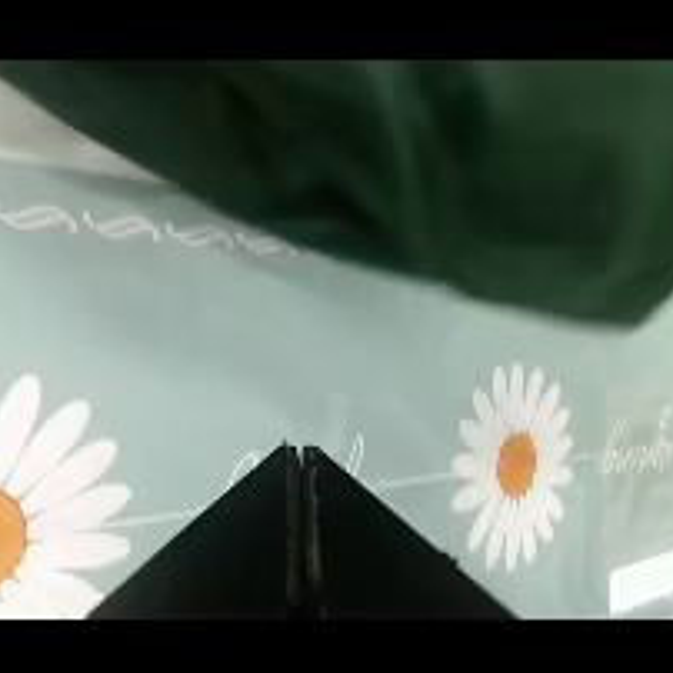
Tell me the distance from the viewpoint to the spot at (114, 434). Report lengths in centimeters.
Depth: 30.5 centimeters.
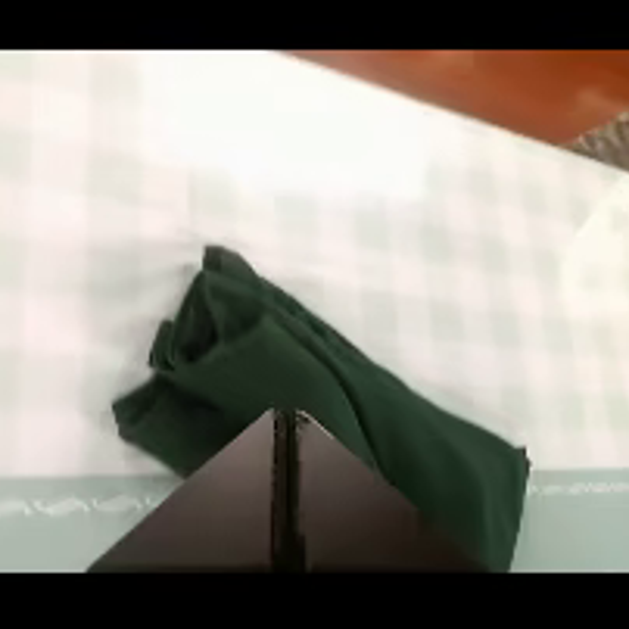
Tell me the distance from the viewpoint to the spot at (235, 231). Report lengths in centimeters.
Depth: 56.2 centimeters.
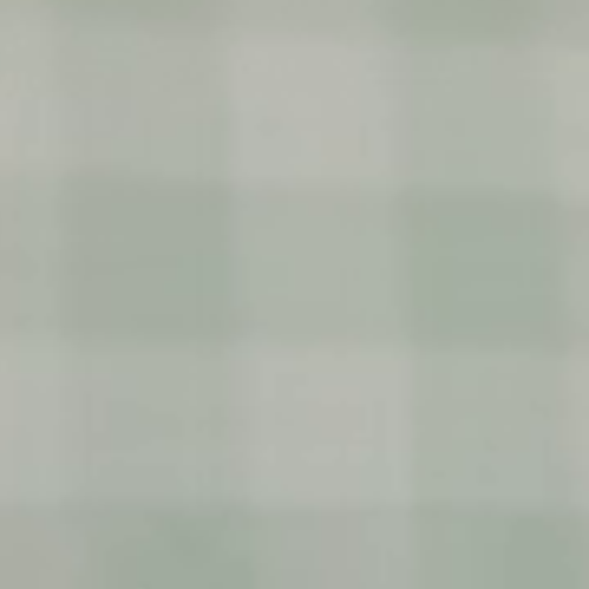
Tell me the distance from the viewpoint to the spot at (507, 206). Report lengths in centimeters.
Depth: 37.5 centimeters.
